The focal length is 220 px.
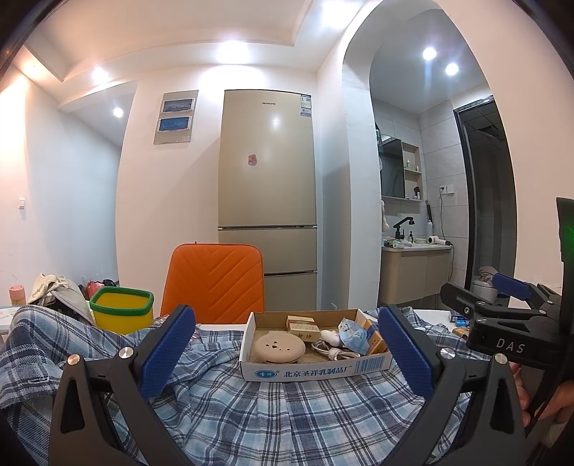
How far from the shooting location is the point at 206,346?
1.203 feet

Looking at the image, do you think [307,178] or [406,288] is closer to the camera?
[307,178]

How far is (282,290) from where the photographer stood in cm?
117.1

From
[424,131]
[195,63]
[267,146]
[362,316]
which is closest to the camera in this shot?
[362,316]

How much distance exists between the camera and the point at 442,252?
1.52 meters

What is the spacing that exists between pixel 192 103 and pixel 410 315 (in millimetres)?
1983

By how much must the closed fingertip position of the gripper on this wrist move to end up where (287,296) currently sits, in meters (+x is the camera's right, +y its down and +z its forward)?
(0.000, 0.261, 1.049)

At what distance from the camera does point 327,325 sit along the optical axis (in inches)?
18.32

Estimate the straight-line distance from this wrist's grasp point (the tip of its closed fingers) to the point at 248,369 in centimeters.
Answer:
22.1

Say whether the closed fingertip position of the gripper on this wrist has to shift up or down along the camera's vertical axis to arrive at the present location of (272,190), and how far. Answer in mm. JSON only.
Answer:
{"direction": "up", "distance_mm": 306}

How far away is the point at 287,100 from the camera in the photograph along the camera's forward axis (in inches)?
43.77

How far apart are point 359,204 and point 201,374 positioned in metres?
1.28

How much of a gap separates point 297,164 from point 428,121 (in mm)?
1868

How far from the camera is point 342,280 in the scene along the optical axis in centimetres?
145.1

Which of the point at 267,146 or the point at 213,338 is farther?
the point at 267,146

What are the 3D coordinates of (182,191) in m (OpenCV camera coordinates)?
(-0.791, -0.383, 1.495)

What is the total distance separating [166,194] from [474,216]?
2.65 meters

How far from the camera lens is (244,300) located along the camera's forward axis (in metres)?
0.66

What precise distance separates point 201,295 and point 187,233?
998mm

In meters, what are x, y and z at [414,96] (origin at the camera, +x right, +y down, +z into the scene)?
(1.327, -1.510, 1.632)

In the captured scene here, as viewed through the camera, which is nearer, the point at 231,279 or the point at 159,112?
the point at 231,279

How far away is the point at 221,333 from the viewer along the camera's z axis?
0.43 meters

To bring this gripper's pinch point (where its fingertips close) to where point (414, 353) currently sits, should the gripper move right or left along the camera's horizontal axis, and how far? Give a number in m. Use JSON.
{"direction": "right", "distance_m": 0.052}

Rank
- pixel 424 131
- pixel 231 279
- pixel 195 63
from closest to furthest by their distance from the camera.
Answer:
pixel 231 279 → pixel 195 63 → pixel 424 131

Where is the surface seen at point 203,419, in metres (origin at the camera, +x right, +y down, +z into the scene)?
(-0.104, 0.219, 0.192)

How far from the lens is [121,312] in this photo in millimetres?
303

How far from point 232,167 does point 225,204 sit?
199mm
